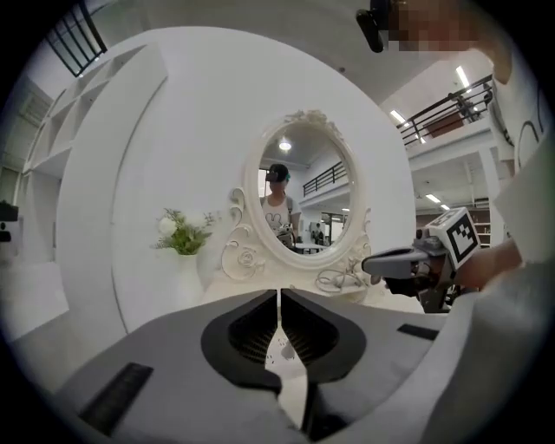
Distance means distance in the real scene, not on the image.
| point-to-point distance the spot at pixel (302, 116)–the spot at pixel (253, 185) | 398mm |
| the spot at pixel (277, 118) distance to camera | 489mm |
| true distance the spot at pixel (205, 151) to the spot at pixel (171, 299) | 519mm |
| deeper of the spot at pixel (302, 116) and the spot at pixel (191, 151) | the spot at pixel (302, 116) |
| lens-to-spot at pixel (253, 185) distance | 425mm |
